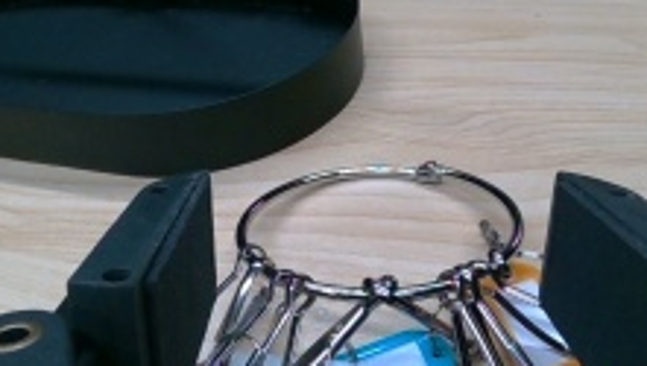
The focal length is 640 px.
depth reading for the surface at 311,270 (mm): 205
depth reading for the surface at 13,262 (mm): 226
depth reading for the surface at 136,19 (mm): 373
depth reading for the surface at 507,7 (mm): 333
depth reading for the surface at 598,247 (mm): 86
